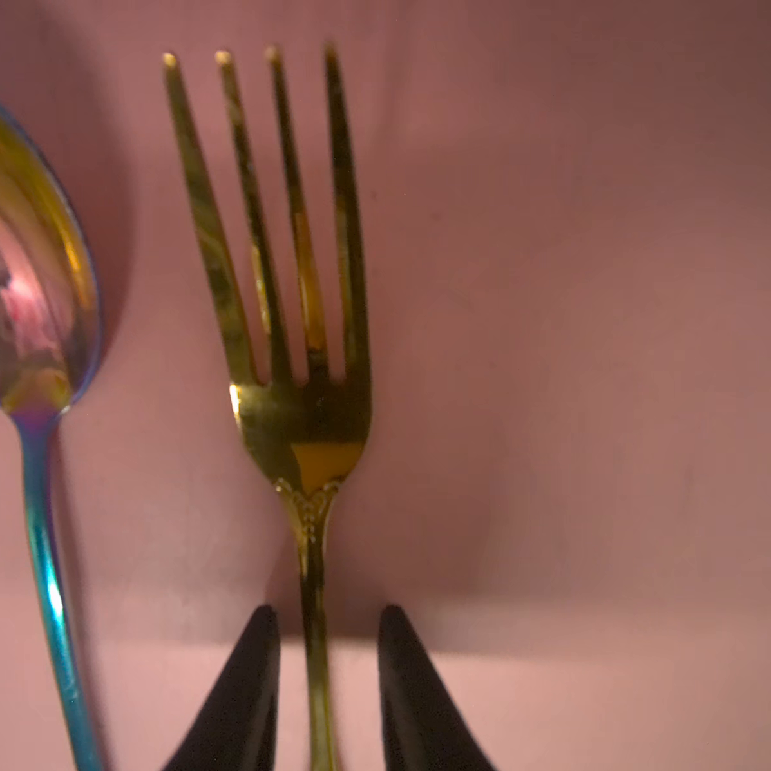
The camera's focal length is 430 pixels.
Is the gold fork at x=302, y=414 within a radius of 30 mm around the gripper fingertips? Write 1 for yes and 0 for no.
0
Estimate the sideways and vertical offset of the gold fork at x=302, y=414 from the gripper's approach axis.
left: 5 mm; up: 46 mm
